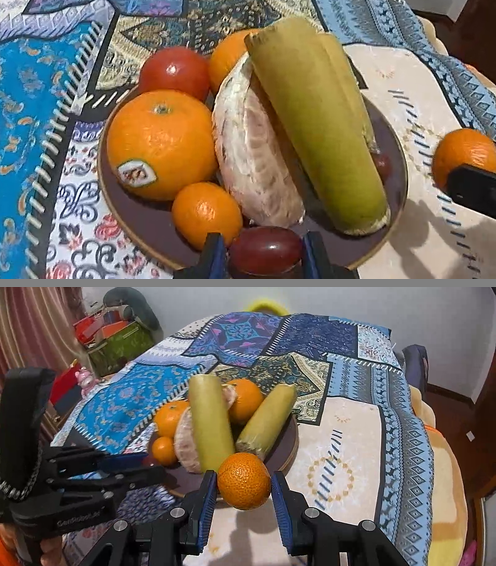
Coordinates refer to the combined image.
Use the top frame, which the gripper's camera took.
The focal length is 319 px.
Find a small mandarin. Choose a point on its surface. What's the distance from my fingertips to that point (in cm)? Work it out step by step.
Where the fingertips would meet: pixel (266, 244), depth ≈ 13.1 cm
Small mandarin: pixel (207, 213), depth ≈ 13.3 cm
Forward = object depth − fingertip depth = 13.3 − 13.1 = 0.2 cm
Right of the fingertips ≈ -2.5 cm
Down from the fingertips ≈ -1.2 cm
Distance = √(forward² + right² + down²) = √(0.2² + (-2.5)² + (-1.2)²) = 2.8 cm
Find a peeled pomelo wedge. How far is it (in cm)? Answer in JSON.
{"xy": [253, 151], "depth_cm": 14.3}
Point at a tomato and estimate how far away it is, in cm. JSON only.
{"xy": [175, 71], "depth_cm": 18.1}
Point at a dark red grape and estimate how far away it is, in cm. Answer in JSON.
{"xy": [265, 250], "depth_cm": 11.3}
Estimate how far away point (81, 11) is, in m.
0.250
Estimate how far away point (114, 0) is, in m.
0.279
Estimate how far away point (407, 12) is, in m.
0.397
